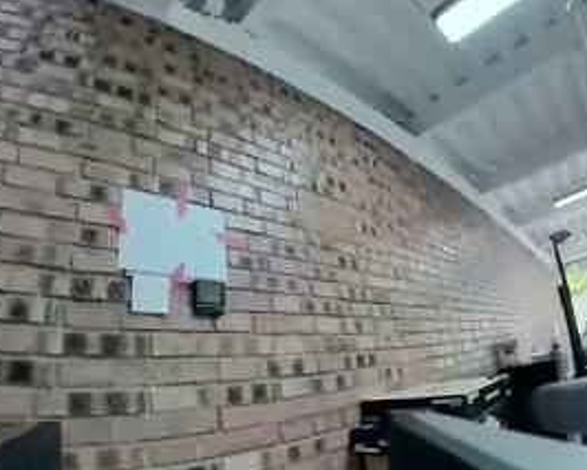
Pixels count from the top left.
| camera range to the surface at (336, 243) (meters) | 1.26 |
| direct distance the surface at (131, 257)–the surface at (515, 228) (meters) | 4.68 |
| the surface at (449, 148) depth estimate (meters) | 2.88 |
